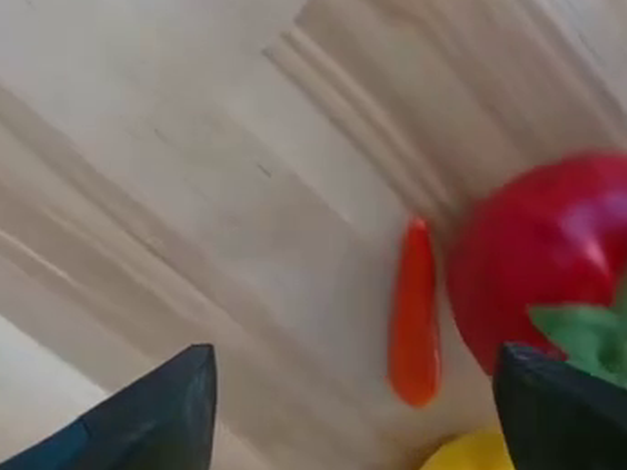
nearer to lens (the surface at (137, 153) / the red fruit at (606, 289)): red fruit at (606, 289)
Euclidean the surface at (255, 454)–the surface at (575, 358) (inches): 4.2
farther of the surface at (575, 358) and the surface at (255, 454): surface at (255, 454)
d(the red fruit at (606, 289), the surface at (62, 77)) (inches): 5.4
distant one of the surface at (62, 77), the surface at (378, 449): surface at (378, 449)
